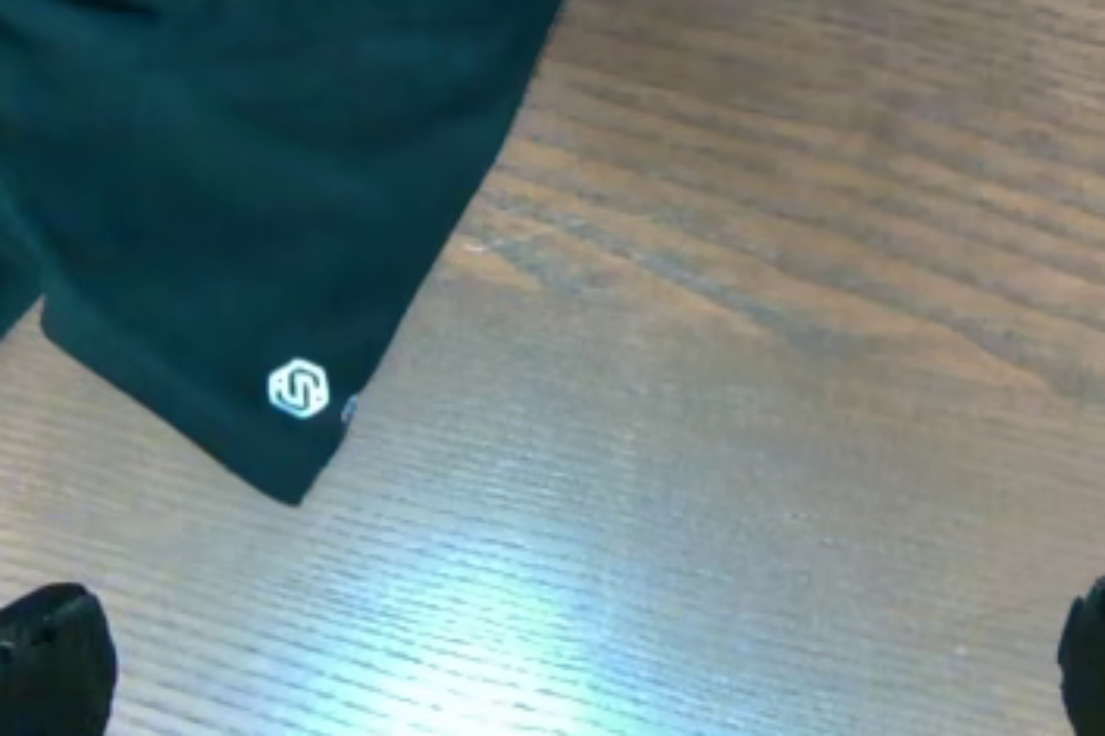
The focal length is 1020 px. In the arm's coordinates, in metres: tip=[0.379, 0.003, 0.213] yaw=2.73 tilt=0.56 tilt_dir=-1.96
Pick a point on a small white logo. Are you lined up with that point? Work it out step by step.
Small white logo: at (302, 389)
Spot straight below the gripper: (595, 456)
Gap right in the picture: about -0.090 m
Gap up in the picture: about 0.019 m
Picture right, in the arm's axes = (cos(yaw), sin(yaw)) = (cos(2.73), sin(2.73)) = (-0.916, 0.400)
Picture up, in the arm's axes = (-sin(yaw), cos(yaw)) = (-0.400, -0.916)
Move = gap right * picture right + gap up * picture up = -0.090 * (-0.916, 0.400) + 0.019 * (-0.400, -0.916) = (0.075, -0.053) m
New position = tip + move = (0.379, 0.003) + (0.075, -0.053) = (0.454, -0.050) m
Length of the move = sqrt(0.075^2 + (-0.053)^2) = 0.092 m
Lined up (within 0.02 m)? 0.092 >= 0.02, so no
